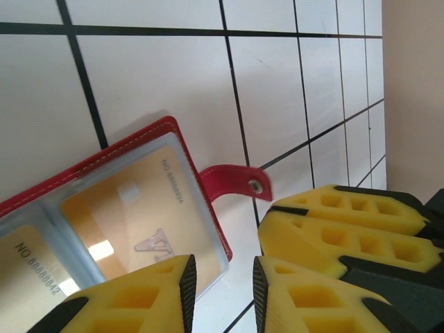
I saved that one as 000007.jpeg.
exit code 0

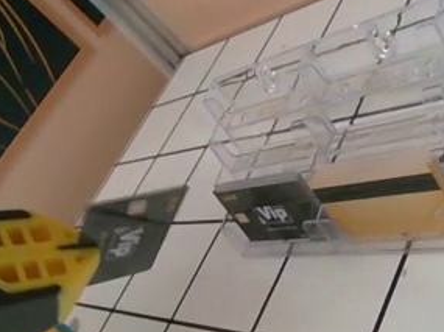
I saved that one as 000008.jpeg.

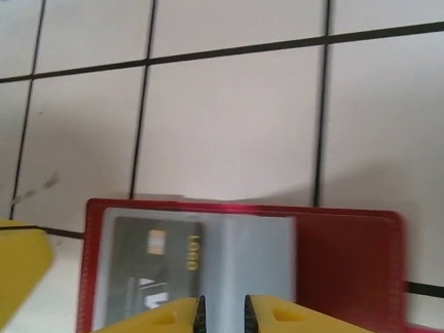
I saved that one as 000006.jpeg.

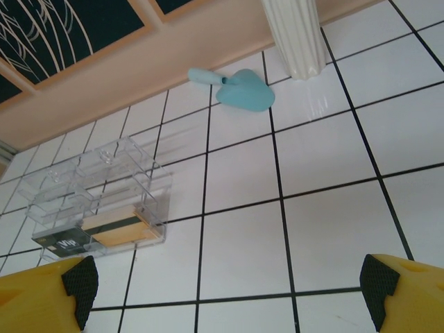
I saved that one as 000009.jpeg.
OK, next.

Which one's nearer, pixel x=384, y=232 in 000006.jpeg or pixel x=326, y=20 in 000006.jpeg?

pixel x=384, y=232 in 000006.jpeg

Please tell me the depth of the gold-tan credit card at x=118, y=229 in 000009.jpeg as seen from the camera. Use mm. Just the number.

341

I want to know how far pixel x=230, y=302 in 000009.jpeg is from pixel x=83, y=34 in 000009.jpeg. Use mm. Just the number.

522

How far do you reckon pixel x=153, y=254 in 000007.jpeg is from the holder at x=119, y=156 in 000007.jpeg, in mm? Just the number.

51

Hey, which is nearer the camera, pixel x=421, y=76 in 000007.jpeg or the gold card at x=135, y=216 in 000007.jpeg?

gold card at x=135, y=216 in 000007.jpeg

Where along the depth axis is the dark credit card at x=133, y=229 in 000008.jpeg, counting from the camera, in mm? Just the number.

311

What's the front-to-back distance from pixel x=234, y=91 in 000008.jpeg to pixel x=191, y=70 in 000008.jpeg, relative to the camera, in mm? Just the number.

161

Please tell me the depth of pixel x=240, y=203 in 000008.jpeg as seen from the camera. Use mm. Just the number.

450

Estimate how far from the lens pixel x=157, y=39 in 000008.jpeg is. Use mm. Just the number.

947

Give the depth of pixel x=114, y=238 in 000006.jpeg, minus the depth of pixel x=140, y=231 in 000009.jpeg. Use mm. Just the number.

-133

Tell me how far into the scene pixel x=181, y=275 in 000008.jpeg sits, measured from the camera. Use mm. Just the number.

527

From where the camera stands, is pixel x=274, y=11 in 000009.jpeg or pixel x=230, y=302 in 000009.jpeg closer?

pixel x=230, y=302 in 000009.jpeg

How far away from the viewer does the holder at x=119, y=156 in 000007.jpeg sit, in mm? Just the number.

126

